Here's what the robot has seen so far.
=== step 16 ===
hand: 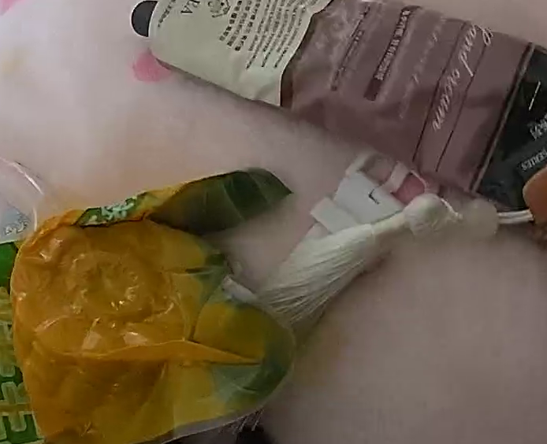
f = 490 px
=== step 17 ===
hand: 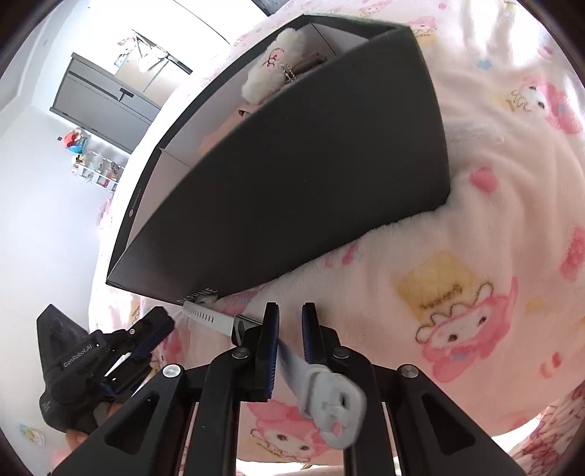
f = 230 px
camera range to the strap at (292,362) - 8.9 cm.
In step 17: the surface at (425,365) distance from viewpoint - 9.1 cm.
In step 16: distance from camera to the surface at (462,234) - 8.8 cm.
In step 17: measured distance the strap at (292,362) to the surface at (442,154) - 11.4 cm.
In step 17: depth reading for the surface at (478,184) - 8.1 cm.
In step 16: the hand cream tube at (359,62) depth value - 10.0 cm.
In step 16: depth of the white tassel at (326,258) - 9.8 cm.
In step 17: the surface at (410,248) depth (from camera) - 10.4 cm.
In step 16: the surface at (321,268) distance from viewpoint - 9.8 cm.
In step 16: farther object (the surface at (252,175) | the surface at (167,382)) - The surface at (252,175).
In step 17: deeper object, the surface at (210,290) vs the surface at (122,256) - The surface at (210,290).
